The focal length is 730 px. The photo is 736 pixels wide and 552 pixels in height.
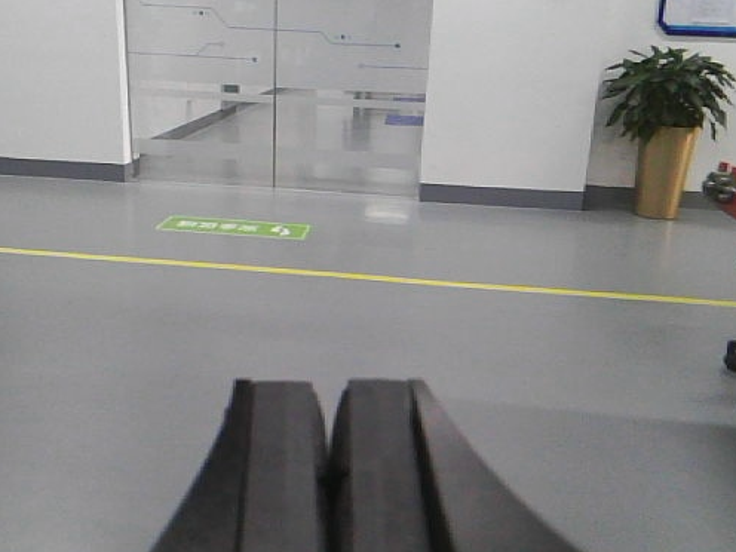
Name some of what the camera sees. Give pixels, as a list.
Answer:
- glass doors [278, 43]

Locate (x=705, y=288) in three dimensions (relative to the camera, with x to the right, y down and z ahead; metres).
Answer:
(1.398, 0.049, 3.145)

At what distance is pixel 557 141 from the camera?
13.966 feet

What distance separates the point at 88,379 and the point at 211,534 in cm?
218.4

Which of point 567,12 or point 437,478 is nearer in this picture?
point 437,478

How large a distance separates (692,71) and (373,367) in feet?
8.860

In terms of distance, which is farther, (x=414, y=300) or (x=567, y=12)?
(x=567, y=12)

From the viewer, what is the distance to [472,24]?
4105 millimetres

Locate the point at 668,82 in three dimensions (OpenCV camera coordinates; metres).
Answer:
(1.577, -1.024, 3.908)

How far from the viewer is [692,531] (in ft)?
5.384

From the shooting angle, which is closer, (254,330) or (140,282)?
(254,330)

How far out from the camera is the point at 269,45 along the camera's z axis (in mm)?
4263

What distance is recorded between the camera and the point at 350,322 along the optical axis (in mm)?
2601

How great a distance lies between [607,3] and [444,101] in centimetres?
101.2

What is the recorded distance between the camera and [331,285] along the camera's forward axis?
294.6 centimetres

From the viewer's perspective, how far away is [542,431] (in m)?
1.991

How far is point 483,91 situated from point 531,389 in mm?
2452

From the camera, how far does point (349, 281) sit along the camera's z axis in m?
3.011
